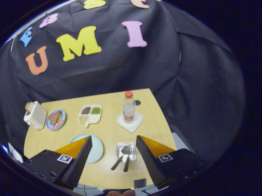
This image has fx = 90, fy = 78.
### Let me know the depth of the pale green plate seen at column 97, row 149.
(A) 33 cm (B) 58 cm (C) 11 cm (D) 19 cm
A

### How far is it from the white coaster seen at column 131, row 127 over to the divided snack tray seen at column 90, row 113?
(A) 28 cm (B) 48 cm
A

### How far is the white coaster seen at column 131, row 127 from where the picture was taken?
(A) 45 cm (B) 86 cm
A

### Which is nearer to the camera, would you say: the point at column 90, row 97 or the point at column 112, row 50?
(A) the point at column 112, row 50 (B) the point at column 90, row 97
A

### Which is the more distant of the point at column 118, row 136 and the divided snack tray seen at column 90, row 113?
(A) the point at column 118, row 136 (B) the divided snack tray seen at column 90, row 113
B

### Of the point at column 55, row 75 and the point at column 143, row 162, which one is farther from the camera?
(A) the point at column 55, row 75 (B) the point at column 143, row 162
A

